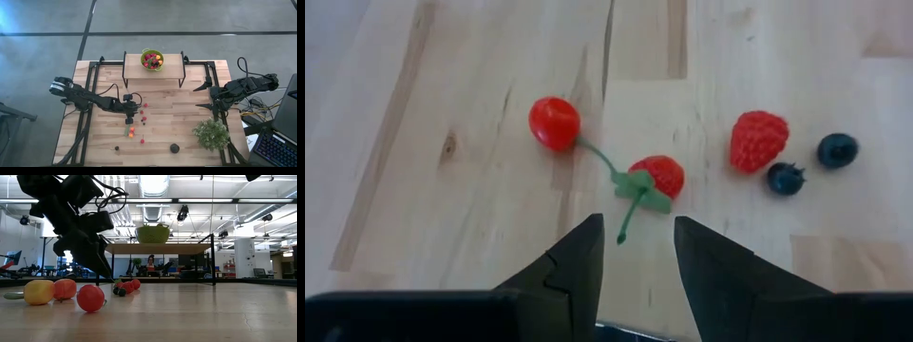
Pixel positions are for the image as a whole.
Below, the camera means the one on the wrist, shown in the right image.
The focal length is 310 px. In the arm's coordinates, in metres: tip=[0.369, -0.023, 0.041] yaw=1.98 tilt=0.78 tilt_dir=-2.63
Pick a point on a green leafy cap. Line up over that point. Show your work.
Green leafy cap: pixel (659, 200)
Where the gripper would land: (641, 245)
Error right in the image ~ 0.008 m
Error up in the image ~ 0.016 m
Image right, in the arm's axes = (cos(yaw), sin(yaw)) = (cos(1.98), sin(1.98)) = (-0.398, 0.917)
Image up, in the arm's axes = (-sin(yaw), cos(yaw)) = (-0.917, -0.398)
Move = error right * image right + error up * image up = 0.008 * (-0.398, 0.917) + 0.016 * (-0.917, -0.398) = (-0.018, 0.001) m
Goal = tip + move = (0.369, -0.023) + (-0.018, 0.001) = (0.351, -0.022) m
Length of the move = sqrt((-0.018)**2 + 0.001**2) = 0.018 m
Lined up before the move (within 0.02 m)? 0.018 < 0.02, so yes
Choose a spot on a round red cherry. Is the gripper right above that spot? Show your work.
Round red cherry: pixel (554, 124)
Where the gripper would land: (641, 245)
Error right in the image ~ -0.039 m
Error up in the image ~ 0.052 m
Image right, in the arm's axes = (cos(yaw), sin(yaw)) = (cos(1.98), sin(1.98)) = (-0.398, 0.917)
Image up, in the arm's axes = (-sin(yaw), cos(yaw)) = (-0.917, -0.398)
Move = error right * image right + error up * image up = -0.039 * (-0.398, 0.917) + 0.052 * (-0.917, -0.398) = (-0.032, -0.056) m
Goal = tip + move = (0.369, -0.023) + (-0.032, -0.056) = (0.337, -0.079) m
Length of the move = sqrt((-0.032)**2 + (-0.056)**2) = 0.064 m
Lined up (within 0.02 m)? 0.064 >= 0.02, so no
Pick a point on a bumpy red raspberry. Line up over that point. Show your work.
Bumpy red raspberry: pixel (758, 141)
Where the gripper would land: (641, 245)
Error right in the image ~ 0.052 m
Error up in the image ~ 0.039 m
Image right, in the arm's axes = (cos(yaw), sin(yaw)) = (cos(1.98), sin(1.98)) = (-0.398, 0.917)
Image up, in the arm's axes = (-sin(yaw), cos(yaw)) = (-0.917, -0.398)
Move = error right * image right + error up * image up = 0.052 * (-0.398, 0.917) + 0.039 * (-0.917, -0.398) = (-0.056, 0.032) m
Goal = tip + move = (0.369, -0.023) + (-0.056, 0.032) = (0.313, 0.009) m
Length of the move = sqrt((-0.056)**2 + 0.032**2) = 0.064 m
Lined up before the move (within 0.02 m)? 0.064 >= 0.02, so no
